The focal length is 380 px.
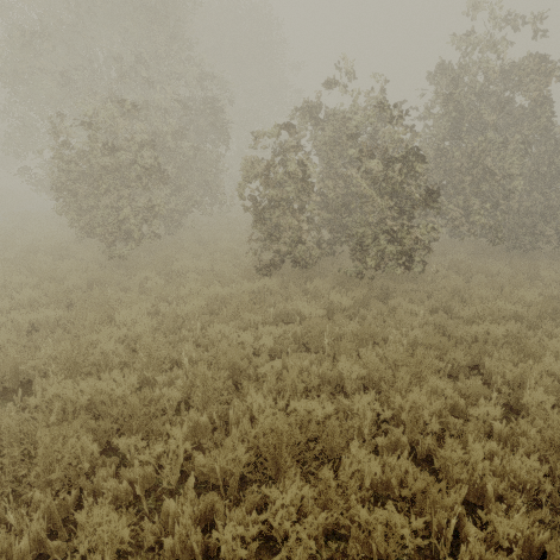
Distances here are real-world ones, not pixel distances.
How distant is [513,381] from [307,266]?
5932 mm

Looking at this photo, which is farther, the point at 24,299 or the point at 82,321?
the point at 24,299

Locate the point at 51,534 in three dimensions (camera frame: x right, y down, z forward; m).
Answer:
(-2.14, 2.40, 3.69)

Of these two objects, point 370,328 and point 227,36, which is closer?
point 370,328

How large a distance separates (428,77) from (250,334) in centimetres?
1158

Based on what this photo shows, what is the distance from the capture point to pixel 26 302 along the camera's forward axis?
8067mm

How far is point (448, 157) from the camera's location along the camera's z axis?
38.5 ft

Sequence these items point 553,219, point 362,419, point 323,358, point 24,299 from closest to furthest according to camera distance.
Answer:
point 362,419 → point 323,358 → point 24,299 → point 553,219

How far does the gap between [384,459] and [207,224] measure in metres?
14.8

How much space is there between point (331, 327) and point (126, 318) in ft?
12.6

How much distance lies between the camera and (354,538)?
3.51m

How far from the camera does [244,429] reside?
4.74 m

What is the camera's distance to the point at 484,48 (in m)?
10.1

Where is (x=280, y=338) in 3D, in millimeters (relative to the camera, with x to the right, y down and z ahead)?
(15, 1095, 7137)

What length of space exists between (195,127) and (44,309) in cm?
1196

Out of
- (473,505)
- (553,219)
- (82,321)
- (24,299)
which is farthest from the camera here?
(553,219)

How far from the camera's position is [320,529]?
11.2 feet

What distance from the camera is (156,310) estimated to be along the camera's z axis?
27.7ft

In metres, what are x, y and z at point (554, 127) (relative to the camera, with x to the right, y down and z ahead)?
(9.28, -5.13, 12.38)

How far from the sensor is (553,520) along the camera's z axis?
3.79 metres

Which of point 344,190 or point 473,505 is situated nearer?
point 473,505

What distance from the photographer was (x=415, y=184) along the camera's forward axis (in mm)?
8744

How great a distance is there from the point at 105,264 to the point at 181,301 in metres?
4.20
